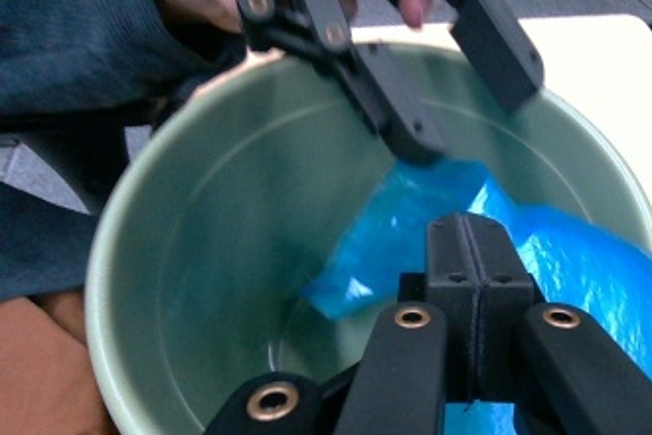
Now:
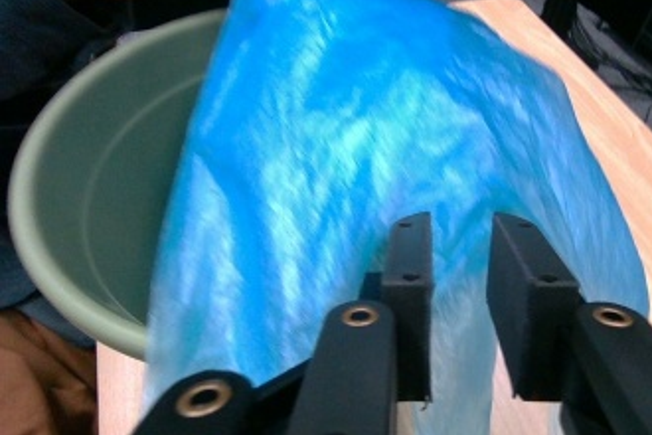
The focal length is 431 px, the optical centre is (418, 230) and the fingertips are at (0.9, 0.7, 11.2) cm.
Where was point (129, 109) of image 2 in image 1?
[230, 141]
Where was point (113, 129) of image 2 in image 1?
[210, 165]
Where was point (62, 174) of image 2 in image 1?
[148, 225]
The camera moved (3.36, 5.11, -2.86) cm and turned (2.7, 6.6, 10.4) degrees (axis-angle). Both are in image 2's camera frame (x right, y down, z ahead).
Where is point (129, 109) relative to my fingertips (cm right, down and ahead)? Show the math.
Match in image 1: (230, 141)
Lens distortion: small
Without the rotation = (230, 141) rotated by (-2.7, -6.6, -10.4) degrees = (157, 199)
Shift in y = 199 − 109 = 90 px
Pixels from centre = 199 − 230 = -31 px
Depth = (focal length × move down − pixels from centre × move ahead) ÷ shift = (431 × 5.11 − (-31) × (-2.86)) ÷ 90 = (2202.41 − 88.66) ÷ 90 = 2113.75 ÷ 90 = 23.5 cm
Right of the camera ≈ -16.0 cm
Down from the camera ≈ -6.6 cm
From the fingertips = (right, down, depth) − fingertips = (-16.0, -6.6, 23.5) − (0.9, 0.7, 11.2) = (-16.9, -7.3, 12.3) cm
Between the fingers? no
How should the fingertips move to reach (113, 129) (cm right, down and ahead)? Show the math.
Match in image 1: (210, 165)
Lens distortion: small
Without the rotation = (210, 165) rotated by (-2.7, -6.6, -10.4) degrees = (139, 228)
Shift in y = 228 − 129 = 99 px
Pixels from centre = 228 − 230 = -2 px
Depth = (focal length × move down − pixels from centre × move ahead) ÷ shift = (431 × 5.11 − (-2) × (-2.86)) ÷ 99 = (2202.41 − 5.72) ÷ 99 = 2196.69 ÷ 99 = 22.2 cm
Right of the camera ≈ -15.9 cm
Down from the camera ≈ -5.2 cm
From the fingertips = (right, down, depth) − fingertips = (-15.9, -5.2, 22.2) − (0.9, 0.7, 11.2) = (-16.8, -5.9, 11.0) cm
Between the fingers? no
